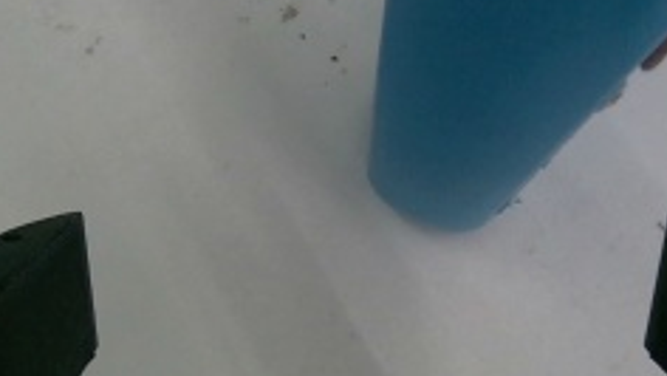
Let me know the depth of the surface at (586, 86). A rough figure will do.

Around 9 centimetres

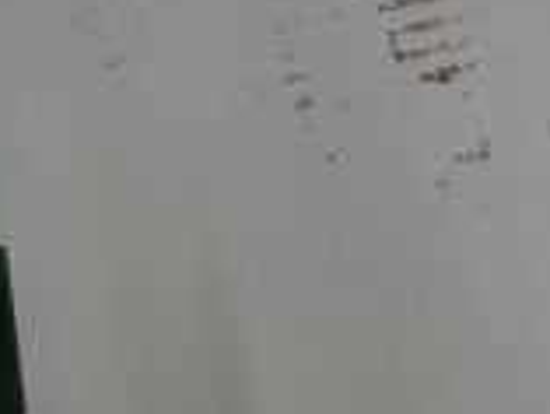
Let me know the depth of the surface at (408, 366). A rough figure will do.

Around 25 centimetres

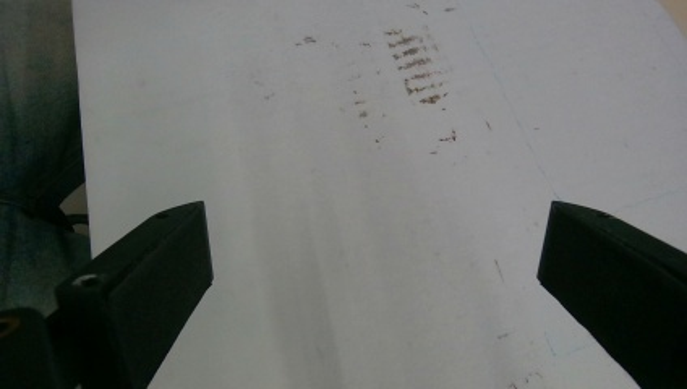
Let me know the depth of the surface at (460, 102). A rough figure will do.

Around 27 centimetres

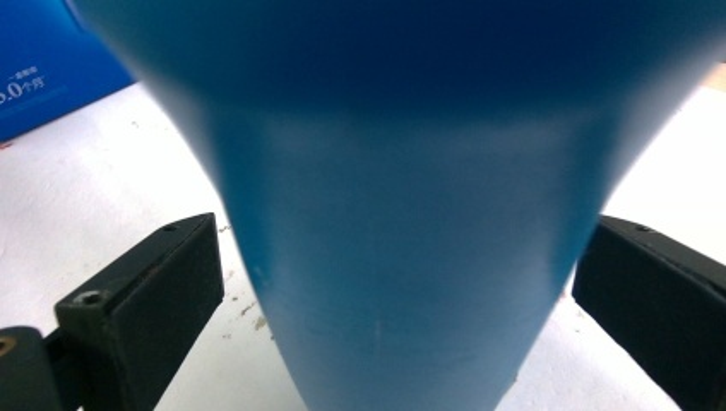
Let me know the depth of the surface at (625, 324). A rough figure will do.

Around 8 centimetres

